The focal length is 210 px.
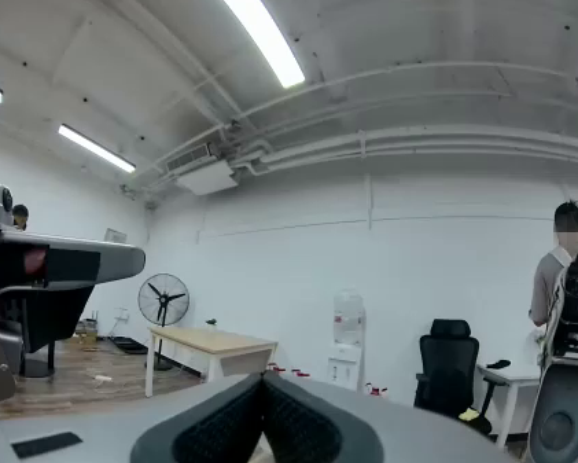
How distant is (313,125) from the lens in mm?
2753

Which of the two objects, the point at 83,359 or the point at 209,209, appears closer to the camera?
the point at 83,359

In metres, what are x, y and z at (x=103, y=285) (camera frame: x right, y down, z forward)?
(-3.431, 0.860, 2.912)

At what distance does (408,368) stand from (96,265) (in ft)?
7.07

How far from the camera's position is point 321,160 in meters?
2.31

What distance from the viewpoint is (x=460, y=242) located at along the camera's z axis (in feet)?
5.72

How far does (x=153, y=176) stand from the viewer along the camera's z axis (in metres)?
3.27

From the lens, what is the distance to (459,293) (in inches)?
61.78

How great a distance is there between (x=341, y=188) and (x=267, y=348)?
197.5cm

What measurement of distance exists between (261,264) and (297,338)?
3.224 ft

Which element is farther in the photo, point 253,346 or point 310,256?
point 310,256

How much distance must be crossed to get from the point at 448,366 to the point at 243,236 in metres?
2.65

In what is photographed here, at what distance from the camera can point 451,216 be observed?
1.88 metres

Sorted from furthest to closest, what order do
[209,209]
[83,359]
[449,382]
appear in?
[209,209]
[83,359]
[449,382]

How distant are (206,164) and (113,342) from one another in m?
3.54

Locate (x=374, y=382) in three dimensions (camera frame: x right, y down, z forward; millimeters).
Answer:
(811, 1322, 1522)

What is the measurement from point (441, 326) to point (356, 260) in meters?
1.00

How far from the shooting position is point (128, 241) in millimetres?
3546

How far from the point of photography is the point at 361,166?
8.273 feet

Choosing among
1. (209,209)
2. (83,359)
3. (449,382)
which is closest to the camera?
(449,382)

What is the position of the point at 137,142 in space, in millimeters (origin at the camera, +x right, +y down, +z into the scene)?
(-2308, -1508, 2761)

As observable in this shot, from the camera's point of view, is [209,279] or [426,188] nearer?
[426,188]

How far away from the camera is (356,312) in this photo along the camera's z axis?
1668mm
